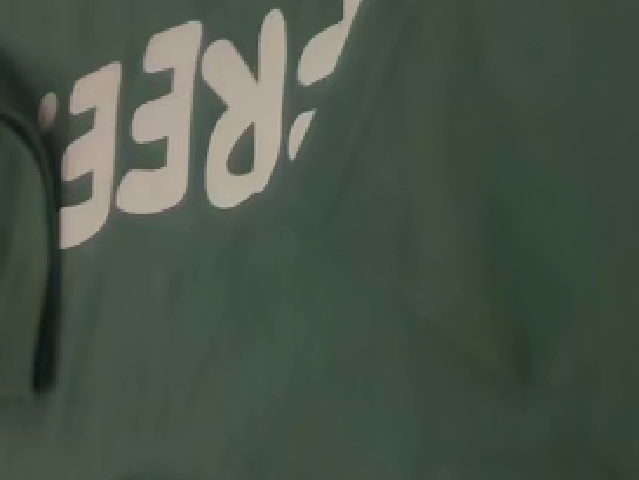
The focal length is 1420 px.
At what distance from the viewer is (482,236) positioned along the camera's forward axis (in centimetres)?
29.4

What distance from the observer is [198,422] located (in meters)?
0.362

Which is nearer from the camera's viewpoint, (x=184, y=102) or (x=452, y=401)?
(x=452, y=401)

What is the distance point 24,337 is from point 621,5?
0.760ft

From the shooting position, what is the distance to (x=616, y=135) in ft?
0.886

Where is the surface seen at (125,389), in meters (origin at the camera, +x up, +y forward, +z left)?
(-0.040, 0.394, 0.052)

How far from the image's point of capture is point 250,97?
37.6cm

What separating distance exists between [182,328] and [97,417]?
43 millimetres

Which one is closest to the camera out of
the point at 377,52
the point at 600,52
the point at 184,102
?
the point at 600,52

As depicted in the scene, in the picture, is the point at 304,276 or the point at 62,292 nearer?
the point at 304,276

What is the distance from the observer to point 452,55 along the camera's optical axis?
0.313 m

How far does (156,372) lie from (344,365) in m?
0.079

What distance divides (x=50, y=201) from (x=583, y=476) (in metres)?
0.237

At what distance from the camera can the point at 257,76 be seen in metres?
0.376

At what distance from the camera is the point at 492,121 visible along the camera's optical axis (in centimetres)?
29.8

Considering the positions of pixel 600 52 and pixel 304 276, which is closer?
pixel 600 52

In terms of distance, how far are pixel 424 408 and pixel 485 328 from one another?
22 mm

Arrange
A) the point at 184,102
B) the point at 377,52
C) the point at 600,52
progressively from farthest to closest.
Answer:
the point at 184,102 > the point at 377,52 > the point at 600,52

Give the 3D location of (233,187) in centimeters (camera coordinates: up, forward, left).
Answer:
(1.4, 37.3, 2.2)

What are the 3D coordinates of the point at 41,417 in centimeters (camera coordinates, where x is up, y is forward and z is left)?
(-5.1, 42.6, 7.9)

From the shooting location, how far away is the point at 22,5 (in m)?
0.499

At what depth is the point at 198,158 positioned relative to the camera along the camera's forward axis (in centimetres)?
39.1

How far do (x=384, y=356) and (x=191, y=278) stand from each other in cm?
8.6
